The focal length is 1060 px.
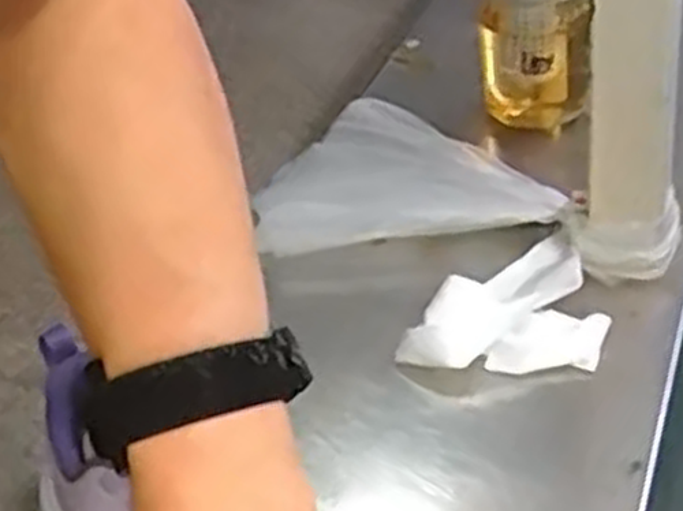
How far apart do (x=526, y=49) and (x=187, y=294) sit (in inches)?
16.62

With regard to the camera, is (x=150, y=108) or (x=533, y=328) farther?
(x=533, y=328)

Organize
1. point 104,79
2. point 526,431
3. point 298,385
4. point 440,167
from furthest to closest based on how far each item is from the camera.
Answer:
point 440,167 > point 526,431 > point 298,385 > point 104,79

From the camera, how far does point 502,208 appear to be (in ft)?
2.065

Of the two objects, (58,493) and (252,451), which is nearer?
(252,451)

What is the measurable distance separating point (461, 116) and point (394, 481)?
0.341 metres

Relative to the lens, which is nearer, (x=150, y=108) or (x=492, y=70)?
(x=150, y=108)

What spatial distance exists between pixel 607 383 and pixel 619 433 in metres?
0.039

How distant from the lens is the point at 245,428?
326mm

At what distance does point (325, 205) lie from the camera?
68.9cm

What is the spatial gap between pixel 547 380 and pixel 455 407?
49mm

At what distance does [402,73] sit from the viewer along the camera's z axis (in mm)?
829

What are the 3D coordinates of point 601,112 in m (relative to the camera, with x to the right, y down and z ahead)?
(0.134, -0.074, 0.546)

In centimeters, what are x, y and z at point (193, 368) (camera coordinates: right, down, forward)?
(-4.4, 3.4, 31.6)

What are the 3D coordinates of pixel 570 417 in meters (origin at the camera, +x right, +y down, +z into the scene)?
(0.114, 0.081, 0.525)

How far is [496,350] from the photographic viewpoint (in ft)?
1.816

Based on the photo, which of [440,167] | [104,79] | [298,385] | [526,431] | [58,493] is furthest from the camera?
[440,167]

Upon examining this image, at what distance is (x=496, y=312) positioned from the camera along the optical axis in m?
0.540

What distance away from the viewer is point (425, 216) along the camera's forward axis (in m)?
0.636

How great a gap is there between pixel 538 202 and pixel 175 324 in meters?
0.356

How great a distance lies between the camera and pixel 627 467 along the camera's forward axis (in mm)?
491

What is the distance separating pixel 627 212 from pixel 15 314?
4.679ft

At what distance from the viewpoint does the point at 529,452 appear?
0.510 metres
